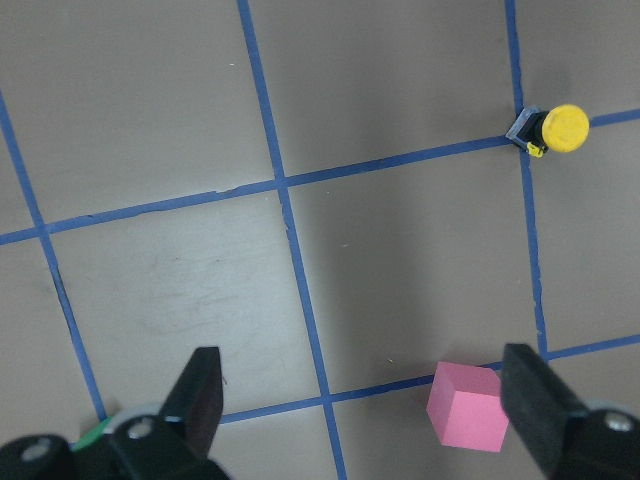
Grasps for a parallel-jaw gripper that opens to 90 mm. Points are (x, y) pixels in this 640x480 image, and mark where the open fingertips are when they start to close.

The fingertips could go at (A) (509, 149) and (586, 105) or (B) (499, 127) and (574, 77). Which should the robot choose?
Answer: A

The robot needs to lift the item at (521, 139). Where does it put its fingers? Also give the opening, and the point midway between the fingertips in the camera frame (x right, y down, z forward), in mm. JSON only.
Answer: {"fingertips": [[545, 162], [550, 93]], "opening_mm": 58, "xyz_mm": [191, -96, 406]}

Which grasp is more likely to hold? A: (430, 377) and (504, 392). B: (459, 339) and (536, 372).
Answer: A

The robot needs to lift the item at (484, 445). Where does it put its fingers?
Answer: [[420, 418], [503, 398]]

